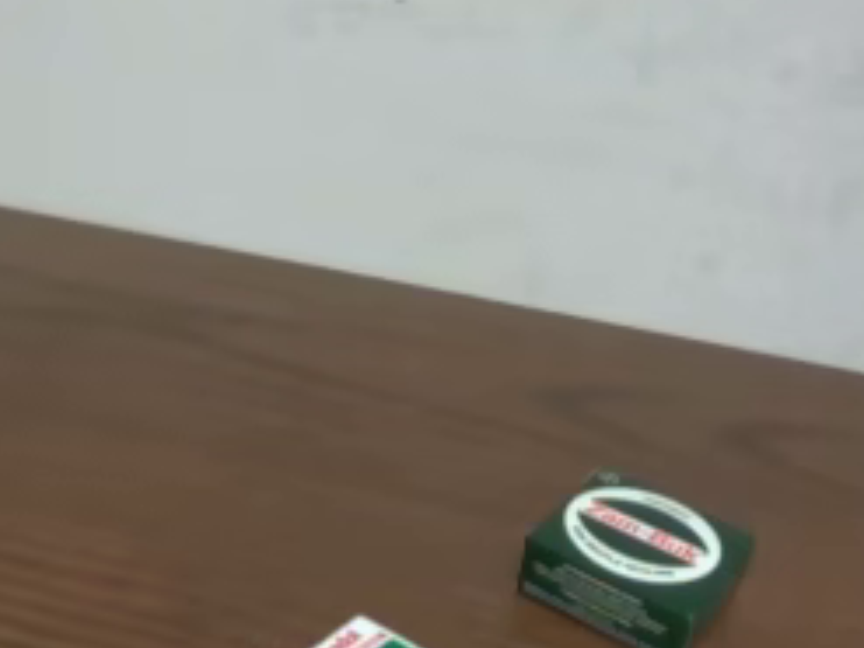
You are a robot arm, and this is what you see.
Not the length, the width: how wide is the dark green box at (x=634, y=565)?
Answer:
approximately 2.6 in
